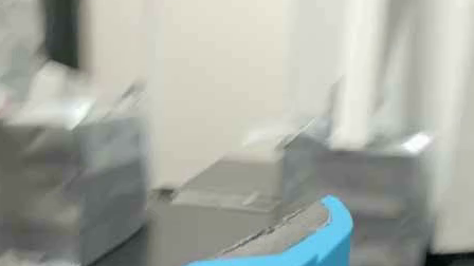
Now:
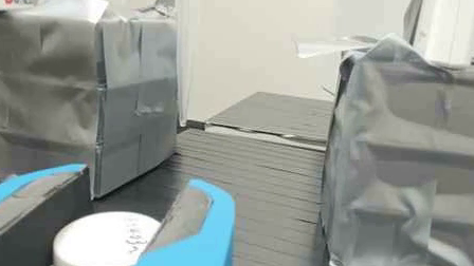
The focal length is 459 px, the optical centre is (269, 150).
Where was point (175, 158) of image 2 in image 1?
[145, 229]
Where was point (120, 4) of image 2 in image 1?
[93, 103]
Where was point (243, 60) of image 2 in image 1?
[209, 127]
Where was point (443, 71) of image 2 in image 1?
[346, 154]
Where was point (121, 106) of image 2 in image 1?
[97, 189]
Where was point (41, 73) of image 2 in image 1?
[29, 167]
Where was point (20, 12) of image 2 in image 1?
[11, 120]
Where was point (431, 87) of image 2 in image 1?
[339, 166]
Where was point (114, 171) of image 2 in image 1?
[92, 246]
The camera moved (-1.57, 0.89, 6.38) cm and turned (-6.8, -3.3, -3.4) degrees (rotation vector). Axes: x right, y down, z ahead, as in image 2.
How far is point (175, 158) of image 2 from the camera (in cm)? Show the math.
In image 1: (145, 229)
Lens distortion: small
Without the rotation = (145, 229) rotated by (6.8, 3.3, 3.4) degrees = (172, 167)
Parallax in y = 167 - 158 = 9 px, too small to triangulate
Estimated depth ≈ 38.5 cm
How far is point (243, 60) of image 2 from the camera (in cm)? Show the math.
In image 1: (209, 127)
Lens distortion: small
Without the rotation = (209, 127) rotated by (6.8, 3.3, 3.4) degrees = (238, 69)
Parallax in y = 69 - 60 = 9 px, too small to triangulate
Estimated depth ≈ 108.0 cm
